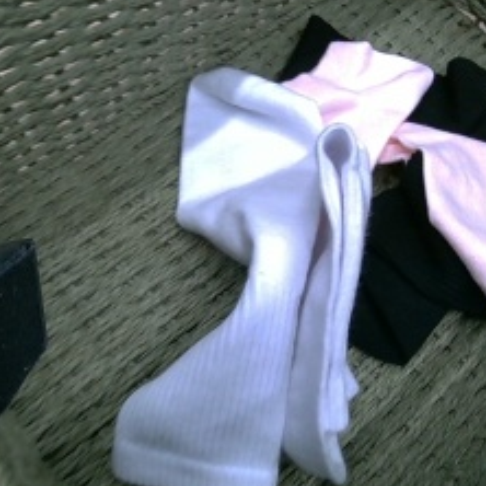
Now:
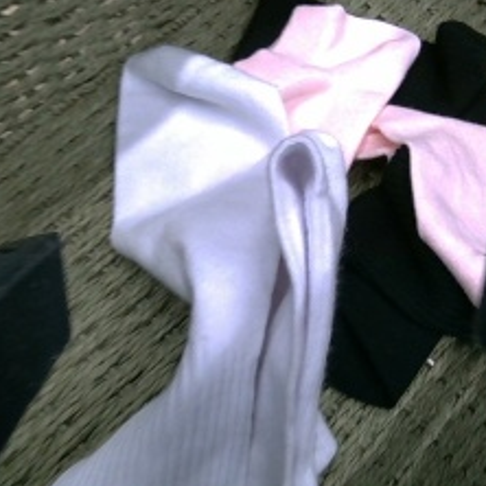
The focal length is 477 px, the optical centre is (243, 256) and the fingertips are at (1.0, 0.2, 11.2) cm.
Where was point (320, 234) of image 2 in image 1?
[353, 196]
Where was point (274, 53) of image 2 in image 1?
[313, 77]
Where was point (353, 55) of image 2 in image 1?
[377, 82]
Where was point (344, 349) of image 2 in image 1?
[365, 313]
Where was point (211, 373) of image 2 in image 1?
[266, 299]
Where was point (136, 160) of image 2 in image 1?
[199, 156]
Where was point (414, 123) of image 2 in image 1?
[427, 136]
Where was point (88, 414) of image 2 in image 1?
[153, 355]
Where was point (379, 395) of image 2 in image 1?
[395, 352]
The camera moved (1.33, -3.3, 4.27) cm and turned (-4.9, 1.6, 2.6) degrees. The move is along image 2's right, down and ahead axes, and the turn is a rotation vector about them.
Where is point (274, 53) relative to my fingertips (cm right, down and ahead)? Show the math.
Same point in image 1: (313, 77)
Lens distortion: small
Without the rotation = (313, 77) rotated by (4.9, -1.6, -2.6) degrees = (292, 27)
Disparity in y = 27 - 53 = -26 px
Pixels from centre = 27 - 256 = -229 px
Depth = (focal length * move down - pixels from centre * move ahead) / disparity = (477 * (-3.3) - (-229) * 4.27) / (-26) = (-1574.1 - (-977.83)) / (-26) = -596.27 / (-26) = 22.9 cm
Right of the camera = (x - centre x) * depth / focal length = (274 - 243) * 22.9 / 477 = 1.5 cm
Down from the camera = (y - centre y) * depth / focal length = (53 - 256) * 22.9 / 477 = -9.7 cm
Offset = (right, down, depth) - fingertips = (1.5, -9.7, 22.9) - (1.0, 0.2, 11.2) = (0.5, -9.9, 11.7) cm
Would closing now pinch that exact spot? no
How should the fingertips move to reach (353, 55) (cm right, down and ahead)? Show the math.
Same point in image 1: (377, 82)
Lens distortion: small
Without the rotation = (377, 82) rotated by (4.9, -1.6, -2.6) degrees = (358, 30)
Disparity in y = 30 - 55 = -25 px
Pixels from centre = 30 - 256 = -226 px
Depth = (focal length * move down - pixels from centre * move ahead) / disparity = (477 * (-3.3) - (-226) * 4.27) / (-25) = (-1574.1 - (-965.02)) / (-25) = -609.08 / (-25) = 24.4 cm
Right of the camera = (x - centre x) * depth / focal length = (353 - 243) * 24.4 / 477 = 5.6 cm
Down from the camera = (y - centre y) * depth / focal length = (55 - 256) * 24.4 / 477 = -10.3 cm
Offset = (right, down, depth) - fingertips = (5.6, -10.3, 24.4) - (1.0, 0.2, 11.2) = (4.6, -10.5, 13.2) cm
Would closing now pinch that exact spot? no
